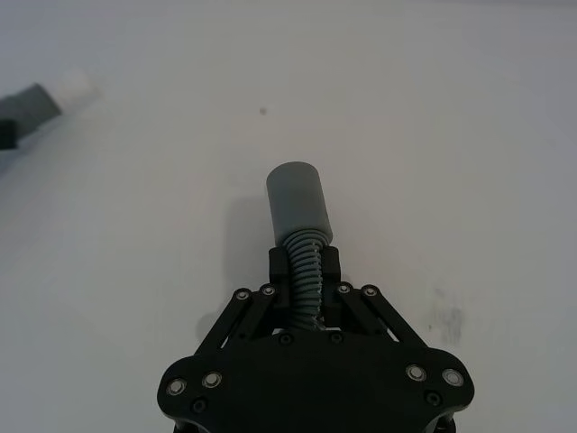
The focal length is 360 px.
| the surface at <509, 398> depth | 6.0 inches |
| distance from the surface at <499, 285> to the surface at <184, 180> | 7.4 inches |
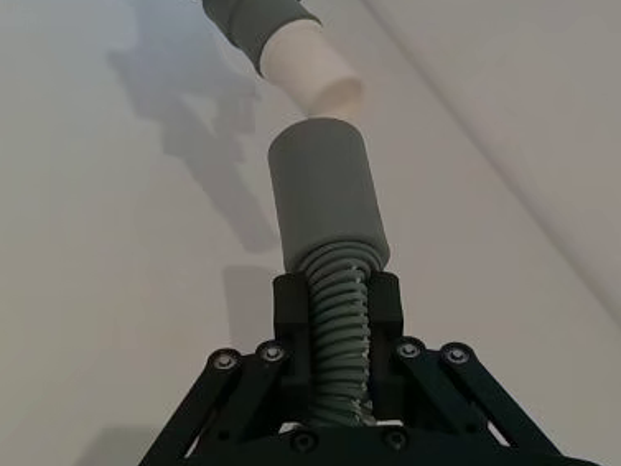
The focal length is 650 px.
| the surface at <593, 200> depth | 22.3 inches |
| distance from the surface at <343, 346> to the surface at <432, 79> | 22.6 inches |
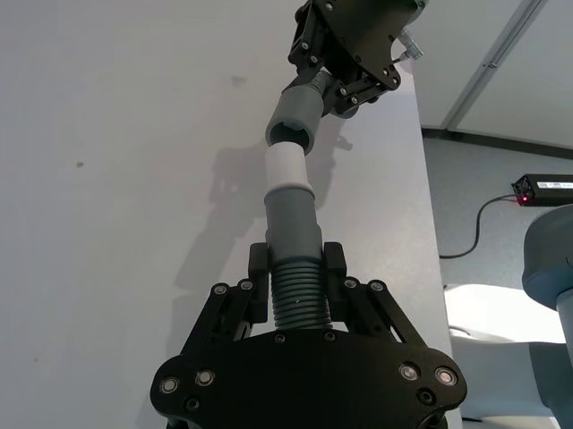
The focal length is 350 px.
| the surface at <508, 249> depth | 50.4 inches |
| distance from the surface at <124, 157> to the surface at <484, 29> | 48.6 inches |
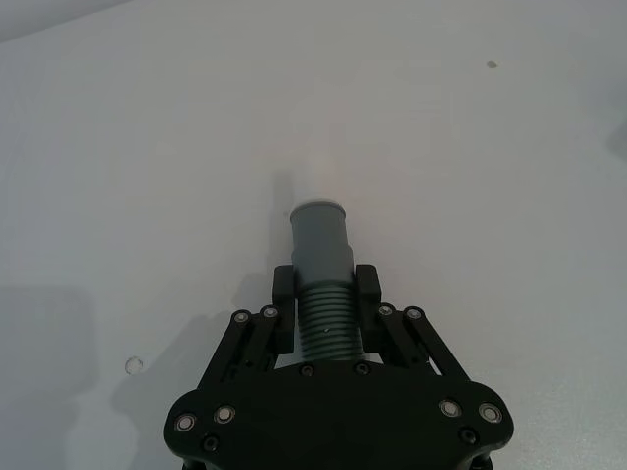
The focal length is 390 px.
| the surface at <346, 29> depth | 10.1 inches |
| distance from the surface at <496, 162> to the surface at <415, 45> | 3.7 inches |
